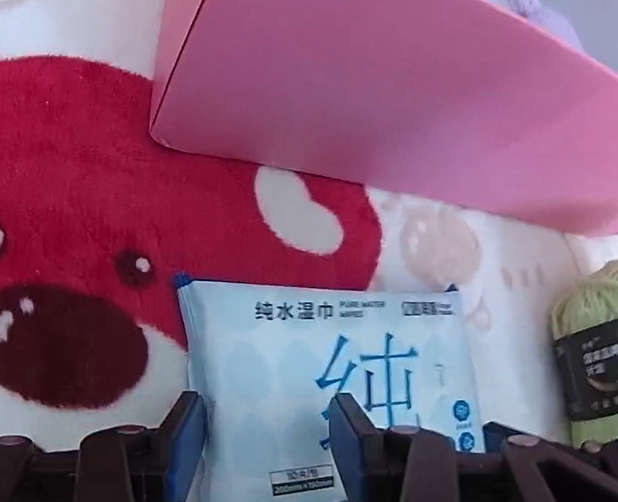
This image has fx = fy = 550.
I need the actual distance from the spot at [367, 64] to the spot at [59, 145], not the on-screen one. I need it in millimetres.
Around 108 mm
Please compare the spot at [480, 367] and the spot at [39, 14] and say which is nearer to the camera.
The spot at [39, 14]
Camera-wise, the spot at [325, 13] or the spot at [252, 360], which is closer?
The spot at [325, 13]
What's the depth of the spot at [59, 145] in this frame? I need it in millimetres.
Around 175 mm
How much distance separates the camera from the spot at [255, 200]? I need it in millimetres.
Around 207 mm
